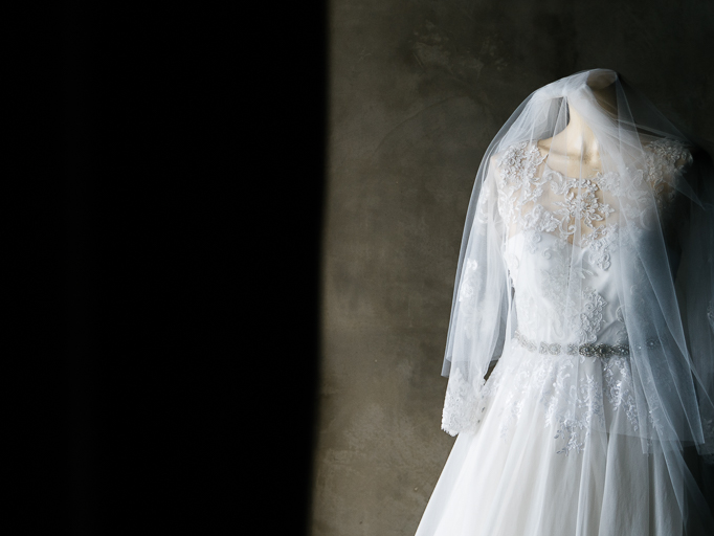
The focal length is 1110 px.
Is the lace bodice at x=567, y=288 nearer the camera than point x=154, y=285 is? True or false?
False.
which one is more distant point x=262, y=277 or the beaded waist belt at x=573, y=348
The beaded waist belt at x=573, y=348.
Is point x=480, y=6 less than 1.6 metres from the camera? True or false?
False.
